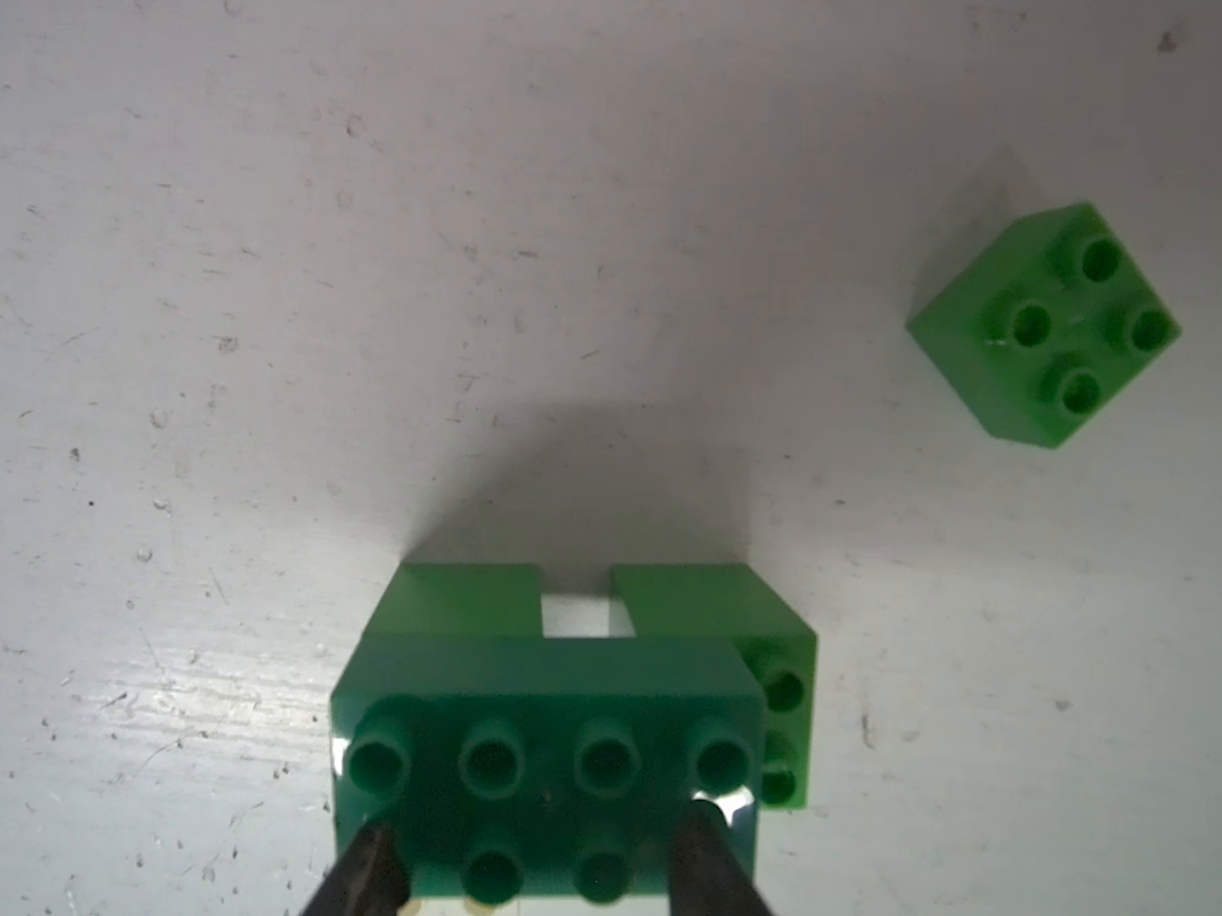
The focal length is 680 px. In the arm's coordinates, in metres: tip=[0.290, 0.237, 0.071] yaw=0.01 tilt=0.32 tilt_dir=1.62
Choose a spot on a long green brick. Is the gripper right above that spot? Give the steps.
Long green brick: pixel (547, 705)
Going straight down, the gripper lands at: (540, 841)
Offset right in the picture ≈ 0.000 m
Offset up in the picture ≈ 0.019 m
Picture right, in the arm's axes = (cos(yaw), sin(yaw)) = (cos(0.01), sin(0.01)) = (1.000, 0.010)
Picture up, in the arm's axes = (-sin(yaw), cos(yaw)) = (-0.010, 1.000)
Move = offset right × picture right + offset up × picture up = 0.000 × (1.000, 0.010) + 0.019 × (-0.010, 1.000) = (0.000, 0.019) m
Target = tip + move = (0.290, 0.237) + (0.000, 0.019) = (0.290, 0.256) m
Length of the move = √(0.000² + 0.019²) = 0.019 m
Lined up (within 0.02 m)? 0.019 < 0.02, so yes
